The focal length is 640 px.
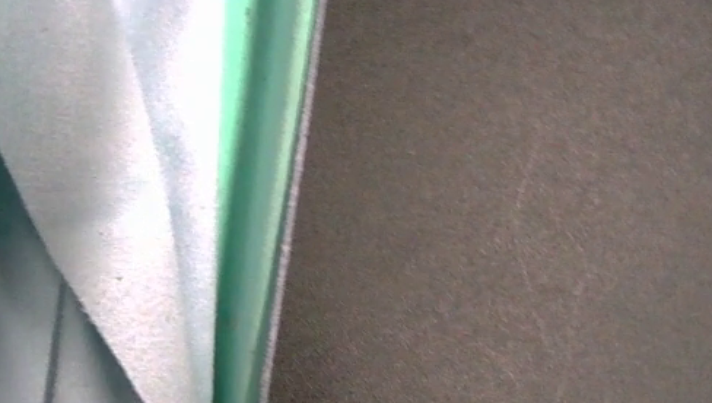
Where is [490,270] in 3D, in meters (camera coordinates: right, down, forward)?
(0.023, 0.012, 0.116)

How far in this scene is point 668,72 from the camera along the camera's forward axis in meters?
0.122

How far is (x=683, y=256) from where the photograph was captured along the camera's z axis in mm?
122

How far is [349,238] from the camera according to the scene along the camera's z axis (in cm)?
11.2

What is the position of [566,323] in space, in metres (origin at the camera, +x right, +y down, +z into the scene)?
(0.037, 0.022, 0.118)

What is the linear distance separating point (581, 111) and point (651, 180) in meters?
0.017

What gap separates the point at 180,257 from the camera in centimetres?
9.3

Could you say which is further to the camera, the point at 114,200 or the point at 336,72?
the point at 336,72

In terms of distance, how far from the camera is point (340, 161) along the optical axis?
0.112 meters

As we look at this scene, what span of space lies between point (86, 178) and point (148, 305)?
20mm

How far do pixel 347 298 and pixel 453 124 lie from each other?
0.116 feet

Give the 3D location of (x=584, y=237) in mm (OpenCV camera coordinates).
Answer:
(40, 7, 119)

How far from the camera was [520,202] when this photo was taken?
0.383ft

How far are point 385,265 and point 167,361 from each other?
0.043m

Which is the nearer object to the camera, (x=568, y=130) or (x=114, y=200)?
(x=114, y=200)

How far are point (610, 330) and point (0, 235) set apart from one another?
104 mm

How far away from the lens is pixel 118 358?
84 millimetres

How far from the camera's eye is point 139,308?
8.6 cm

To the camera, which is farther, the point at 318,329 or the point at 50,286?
the point at 318,329

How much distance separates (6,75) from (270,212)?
4.2 cm

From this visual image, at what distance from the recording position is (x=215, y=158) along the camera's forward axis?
0.098 meters
